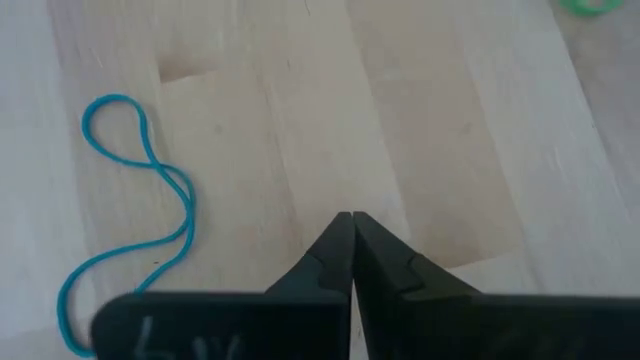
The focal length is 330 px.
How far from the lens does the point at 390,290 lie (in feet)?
0.216

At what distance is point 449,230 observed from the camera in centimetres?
14.0

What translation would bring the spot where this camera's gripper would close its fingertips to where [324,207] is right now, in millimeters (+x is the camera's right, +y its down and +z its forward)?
(-9, -7, 34)

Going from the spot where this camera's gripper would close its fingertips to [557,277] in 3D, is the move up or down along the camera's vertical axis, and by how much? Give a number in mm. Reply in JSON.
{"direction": "down", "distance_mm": 22}

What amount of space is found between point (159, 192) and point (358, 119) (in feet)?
0.311

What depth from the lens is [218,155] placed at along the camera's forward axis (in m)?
0.147

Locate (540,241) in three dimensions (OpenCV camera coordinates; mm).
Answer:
(94, 26, 139)

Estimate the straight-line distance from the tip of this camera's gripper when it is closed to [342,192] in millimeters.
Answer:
37

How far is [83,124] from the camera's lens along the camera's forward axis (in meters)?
0.149

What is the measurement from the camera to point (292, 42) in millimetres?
153

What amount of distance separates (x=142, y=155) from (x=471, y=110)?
0.150 metres

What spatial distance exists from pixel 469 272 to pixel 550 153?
6.4 centimetres

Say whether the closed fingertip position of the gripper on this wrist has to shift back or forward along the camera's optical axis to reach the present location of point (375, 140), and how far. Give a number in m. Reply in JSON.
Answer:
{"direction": "forward", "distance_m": 0.037}

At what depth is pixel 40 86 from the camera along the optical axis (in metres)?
0.153

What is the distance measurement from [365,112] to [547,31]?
94 mm

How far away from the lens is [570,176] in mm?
142

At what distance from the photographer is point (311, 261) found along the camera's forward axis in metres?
0.071

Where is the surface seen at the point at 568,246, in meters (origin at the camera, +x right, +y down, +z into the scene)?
(0.106, 0.028, 0.138)

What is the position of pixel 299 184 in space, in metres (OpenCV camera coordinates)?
(-0.009, 0.002, 0.144)

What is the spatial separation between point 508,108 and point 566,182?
41 mm

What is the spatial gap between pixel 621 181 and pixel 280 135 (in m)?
0.151

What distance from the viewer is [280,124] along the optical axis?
0.148m
